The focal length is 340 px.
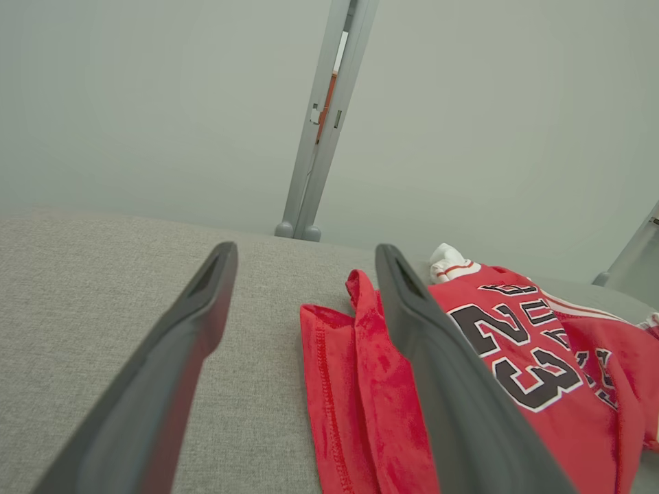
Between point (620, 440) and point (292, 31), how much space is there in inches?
25.82

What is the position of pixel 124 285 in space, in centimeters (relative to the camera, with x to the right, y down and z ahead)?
(-17.3, 3.3, 26.7)

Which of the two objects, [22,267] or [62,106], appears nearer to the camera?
[22,267]

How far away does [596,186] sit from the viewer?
90.8 cm

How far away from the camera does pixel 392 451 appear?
0.199 meters

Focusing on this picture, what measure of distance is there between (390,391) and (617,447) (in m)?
0.166

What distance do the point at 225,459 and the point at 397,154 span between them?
26.21 inches

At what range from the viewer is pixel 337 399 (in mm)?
218

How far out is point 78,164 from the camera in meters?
0.587

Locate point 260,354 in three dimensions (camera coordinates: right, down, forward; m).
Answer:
(-0.051, 0.080, 0.247)

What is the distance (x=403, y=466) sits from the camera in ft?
0.636

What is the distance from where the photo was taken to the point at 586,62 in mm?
721

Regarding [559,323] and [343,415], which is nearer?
[343,415]

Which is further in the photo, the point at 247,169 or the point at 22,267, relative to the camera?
the point at 247,169

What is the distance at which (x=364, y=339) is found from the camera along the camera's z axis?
234 millimetres

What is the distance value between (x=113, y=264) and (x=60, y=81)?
1.509 ft

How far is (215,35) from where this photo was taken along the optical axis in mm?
538
